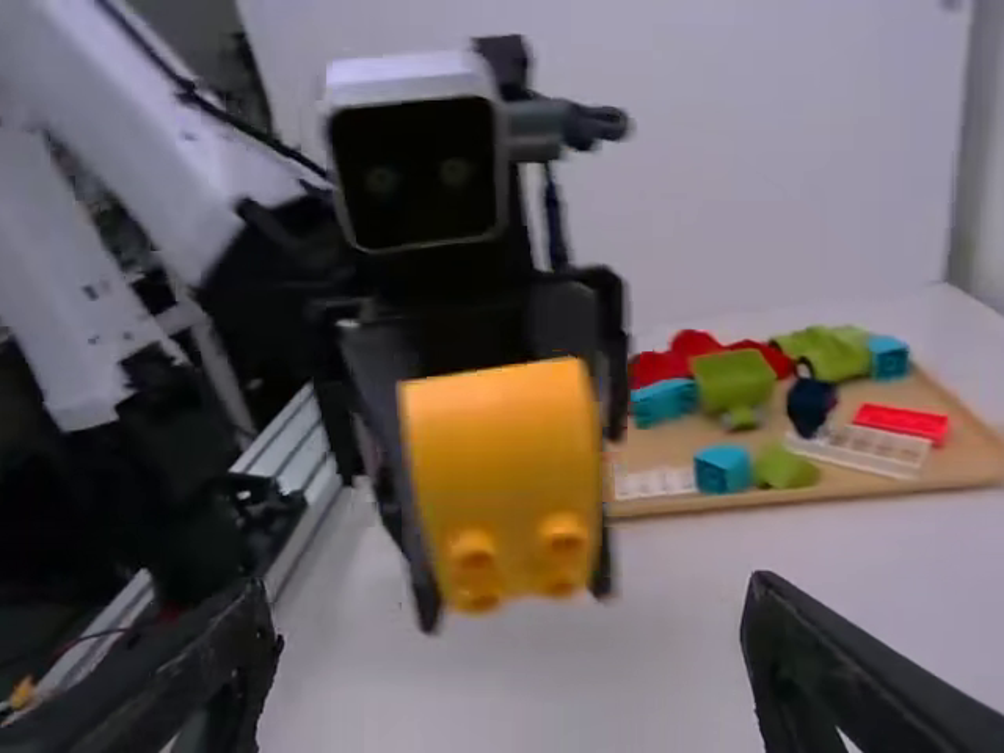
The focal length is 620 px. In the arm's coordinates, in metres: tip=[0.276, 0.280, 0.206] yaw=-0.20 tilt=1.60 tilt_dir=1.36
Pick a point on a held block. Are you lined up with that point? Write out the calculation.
Held block: pixel (507, 477)
Spot straight below the gripper: below the picture
Gap right in the picture ≈ 0.003 m
Gap up in the picture ≈ 0.015 m
Picture right, in the arm's axes = (cos(yaw), sin(yaw)) = (cos(-0.20), sin(-0.20)) = (0.980, -0.199)
Picture up, in the arm's axes = (-sin(yaw), cos(yaw)) = (0.199, 0.980)
Move = gap right × picture right + gap up × picture up = 0.003 × (0.980, -0.199) + 0.015 × (0.199, 0.980) = (0.006, 0.014) m
Target = tip + move = (0.276, 0.280) + (0.006, 0.014) = (0.282, 0.294) m
Length of the move = √(0.006² + 0.014²) = 0.015 m
Lined up (within 0.02 m)? 0.015 < 0.02, so yes
